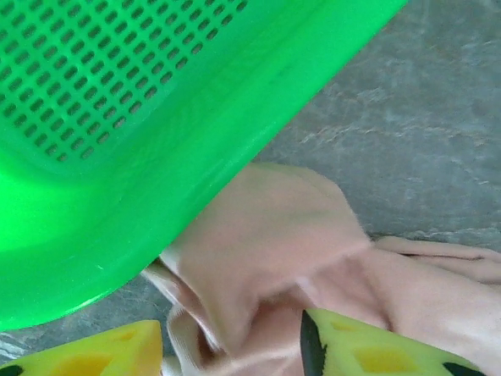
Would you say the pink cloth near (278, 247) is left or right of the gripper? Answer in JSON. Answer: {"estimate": "right"}
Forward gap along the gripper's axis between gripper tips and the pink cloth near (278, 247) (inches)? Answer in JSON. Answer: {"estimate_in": 3.0}
